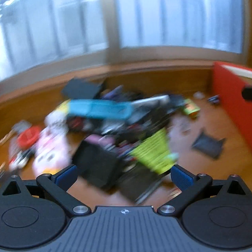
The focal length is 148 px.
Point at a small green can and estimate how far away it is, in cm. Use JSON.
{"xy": [191, 108], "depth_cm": 36.4}
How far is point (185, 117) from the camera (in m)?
0.36
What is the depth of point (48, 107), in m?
0.40
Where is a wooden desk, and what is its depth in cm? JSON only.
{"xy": [220, 173], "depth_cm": 22.5}
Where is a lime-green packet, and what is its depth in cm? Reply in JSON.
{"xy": [153, 153], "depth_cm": 23.2}
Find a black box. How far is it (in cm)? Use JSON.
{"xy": [97, 165], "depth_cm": 24.0}
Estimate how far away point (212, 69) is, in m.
0.43
